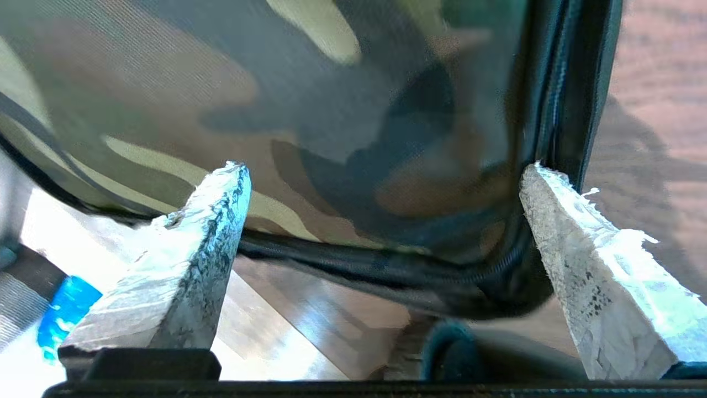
**Question:** Is the spot at (661, 226) out past 0.46m from the camera?
**Answer:** no

**Question:** Guess how far the spot at (683, 155) is from the lens. Measure in m. A rough figure will do.
**Answer:** about 0.23m

**Question:** Tell me the distance from the camera to the spot at (408, 362). Measure in m. A rough figure will do.
**Answer:** about 0.41m

**Question:** Between the spot at (77, 240) and the spot at (649, 40), what's closest to the camera?
**Answer:** the spot at (649, 40)

**Question:** How far off is the spot at (649, 40) from the spot at (683, 155) (m)? A rough figure will do.
**Answer:** about 0.08m

**Question:** Please give distance of the spot at (663, 98) from the spot at (408, 362). Measure in m. A rough figure will do.
**Answer:** about 0.34m

**Question:** How far away from the viewer does the spot at (641, 84) sit (m)? A rough figure will do.
**Answer:** about 0.21m

